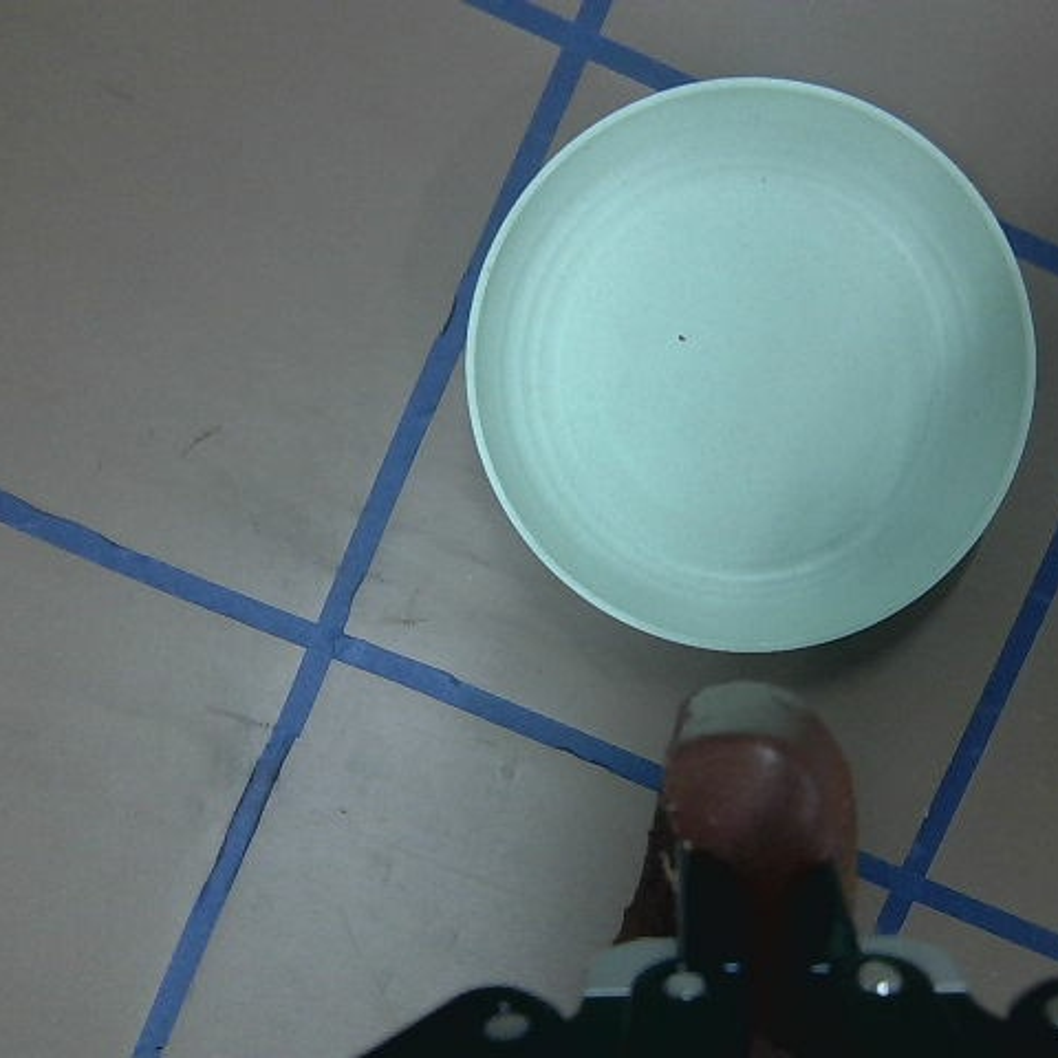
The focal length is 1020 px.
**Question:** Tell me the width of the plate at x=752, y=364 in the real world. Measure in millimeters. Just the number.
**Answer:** 201

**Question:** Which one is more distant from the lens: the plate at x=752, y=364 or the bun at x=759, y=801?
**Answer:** plate

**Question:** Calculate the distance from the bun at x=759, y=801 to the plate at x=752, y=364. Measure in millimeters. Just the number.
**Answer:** 252

